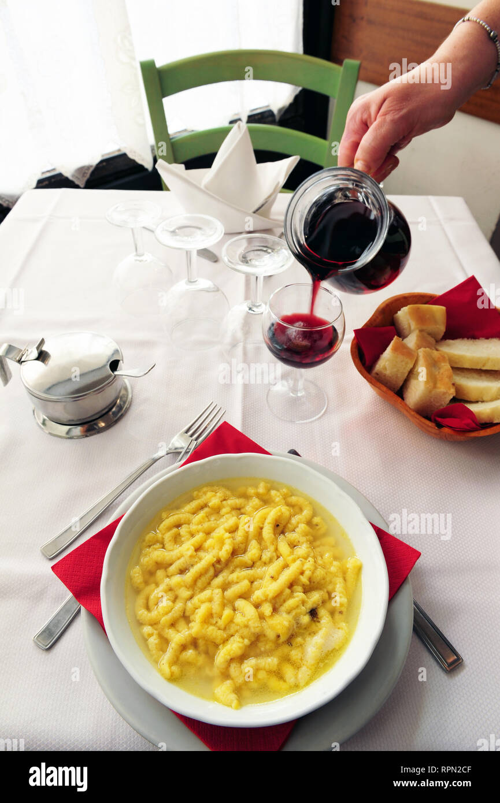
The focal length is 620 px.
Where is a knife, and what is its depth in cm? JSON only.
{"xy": [428, 630], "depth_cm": 48.6}
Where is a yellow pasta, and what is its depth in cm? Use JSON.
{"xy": [243, 591], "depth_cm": 47.2}
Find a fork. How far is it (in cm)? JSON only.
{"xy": [71, 601], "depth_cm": 49.6}
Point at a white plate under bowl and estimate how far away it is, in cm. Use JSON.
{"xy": [308, 725], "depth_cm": 42.9}
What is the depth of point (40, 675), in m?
0.461
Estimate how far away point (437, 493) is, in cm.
57.8
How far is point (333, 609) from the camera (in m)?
0.468
